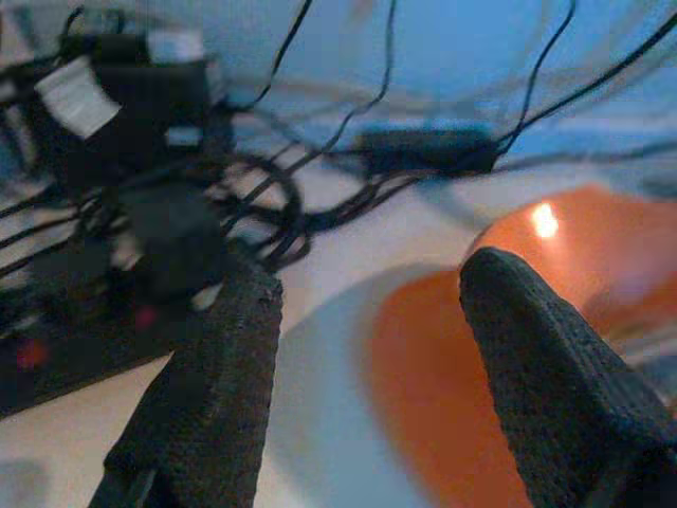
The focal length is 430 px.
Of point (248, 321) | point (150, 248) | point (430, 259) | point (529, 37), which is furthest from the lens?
point (529, 37)

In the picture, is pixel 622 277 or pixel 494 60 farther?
pixel 494 60

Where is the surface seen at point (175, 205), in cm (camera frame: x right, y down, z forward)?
(-9.7, -3.1, 24.9)

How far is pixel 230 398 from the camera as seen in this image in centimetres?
6.6

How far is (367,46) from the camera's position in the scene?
0.42 metres

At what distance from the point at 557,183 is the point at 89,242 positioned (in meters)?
0.40

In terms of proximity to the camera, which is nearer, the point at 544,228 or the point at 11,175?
the point at 544,228

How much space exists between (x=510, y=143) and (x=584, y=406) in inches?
17.28

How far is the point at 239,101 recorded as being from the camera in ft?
1.51

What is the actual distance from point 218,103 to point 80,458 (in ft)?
1.06

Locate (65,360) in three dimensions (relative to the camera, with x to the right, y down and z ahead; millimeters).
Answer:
(-152, 56, 234)

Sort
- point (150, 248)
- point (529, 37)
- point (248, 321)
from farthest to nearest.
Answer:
point (529, 37) → point (150, 248) → point (248, 321)

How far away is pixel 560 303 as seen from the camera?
0.251 ft

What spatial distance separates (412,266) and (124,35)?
33.3 centimetres

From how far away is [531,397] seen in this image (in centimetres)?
7.3

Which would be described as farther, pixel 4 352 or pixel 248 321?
pixel 4 352

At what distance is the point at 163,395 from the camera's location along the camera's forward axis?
64mm

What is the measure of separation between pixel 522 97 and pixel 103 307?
0.42 metres

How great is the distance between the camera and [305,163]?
0.45 metres

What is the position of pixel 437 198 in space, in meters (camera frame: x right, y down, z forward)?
(0.087, -0.055, 0.394)

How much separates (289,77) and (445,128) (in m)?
0.17

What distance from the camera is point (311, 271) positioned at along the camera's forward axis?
1.040ft

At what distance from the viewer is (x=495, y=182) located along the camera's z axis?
0.42m
